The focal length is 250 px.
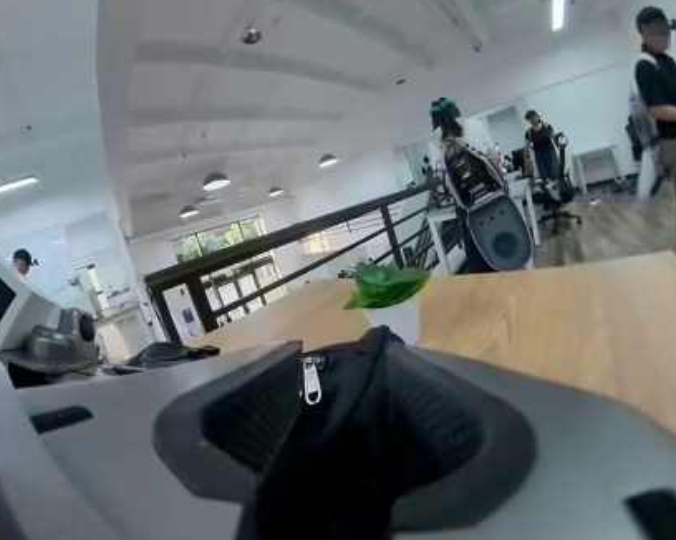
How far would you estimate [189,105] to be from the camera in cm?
315.3

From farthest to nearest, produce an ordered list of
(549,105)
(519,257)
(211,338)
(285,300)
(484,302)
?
1. (549,105)
2. (519,257)
3. (285,300)
4. (211,338)
5. (484,302)

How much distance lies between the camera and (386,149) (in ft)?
17.497

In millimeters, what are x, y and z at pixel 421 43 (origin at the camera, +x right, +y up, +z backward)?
(1511, 3912, -3166)

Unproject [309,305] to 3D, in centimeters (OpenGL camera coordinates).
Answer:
(-9.5, -11.8, -82.7)

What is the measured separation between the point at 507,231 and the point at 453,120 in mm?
760

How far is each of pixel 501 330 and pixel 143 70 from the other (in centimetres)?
417.0

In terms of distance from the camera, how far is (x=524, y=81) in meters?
3.156

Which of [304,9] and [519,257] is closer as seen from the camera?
[519,257]

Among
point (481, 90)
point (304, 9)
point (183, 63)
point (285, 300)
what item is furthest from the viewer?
point (481, 90)

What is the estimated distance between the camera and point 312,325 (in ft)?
2.212

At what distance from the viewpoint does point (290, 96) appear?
402.6cm

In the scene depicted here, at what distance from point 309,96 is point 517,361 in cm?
535.3

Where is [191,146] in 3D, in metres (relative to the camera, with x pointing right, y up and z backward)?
(-2.901, 2.310, -4.068)

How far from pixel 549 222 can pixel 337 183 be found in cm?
437.8

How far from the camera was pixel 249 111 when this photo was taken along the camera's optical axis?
3.925 m

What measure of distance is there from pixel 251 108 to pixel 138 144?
2168mm

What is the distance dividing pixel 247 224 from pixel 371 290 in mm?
5578

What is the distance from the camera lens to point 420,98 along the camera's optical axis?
14.775 feet

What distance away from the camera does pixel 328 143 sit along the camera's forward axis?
222.64 inches

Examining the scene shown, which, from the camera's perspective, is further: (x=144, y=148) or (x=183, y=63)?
(x=144, y=148)

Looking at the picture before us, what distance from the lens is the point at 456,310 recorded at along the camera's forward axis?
0.498 metres

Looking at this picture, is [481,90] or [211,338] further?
[481,90]
